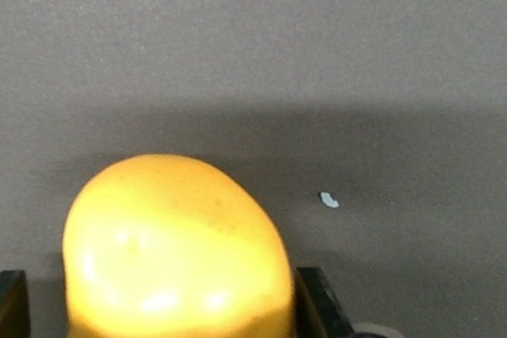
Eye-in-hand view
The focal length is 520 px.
State the lateral offset of the potato seen at (172, 240) with respect to the gripper tips. The lateral shift required before the jaws line up with the potato seen at (172, 240) is 0.2 inches right.
how far away is the potato seen at (172, 240) from the camera in this shot In camera coordinates, the potato seen at (172, 240) has a depth of 4.9 inches.
